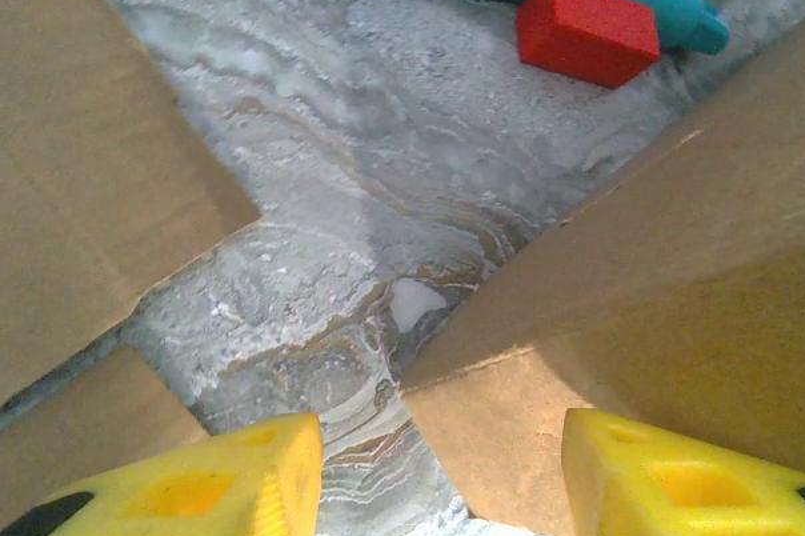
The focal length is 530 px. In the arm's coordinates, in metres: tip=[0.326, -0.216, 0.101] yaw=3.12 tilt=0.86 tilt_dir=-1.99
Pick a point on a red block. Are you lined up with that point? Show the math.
Red block: at (585, 28)
Going straight down, the gripper lands at: (330, 432)
Offset right in the image: about 0.092 m
Offset up in the image: about 0.164 m
Image right, in the arm's axes = (cos(yaw), sin(yaw)) = (cos(3.12), sin(3.12)) = (-1.000, 0.022)
Image up, in the arm's axes = (-sin(yaw), cos(yaw)) = (-0.022, -1.000)
Move = offset right * image right + offset up * image up = 0.092 * (-1.000, 0.022) + 0.164 * (-0.022, -1.000) = (-0.096, -0.162) m
Goal = tip + move = (0.326, -0.216) + (-0.096, -0.162) = (0.230, -0.378) m
Length of the move = sqrt((-0.096)^2 + (-0.162)^2) = 0.188 m
Lined up (within 0.02 m)? 0.188 >= 0.02, so no
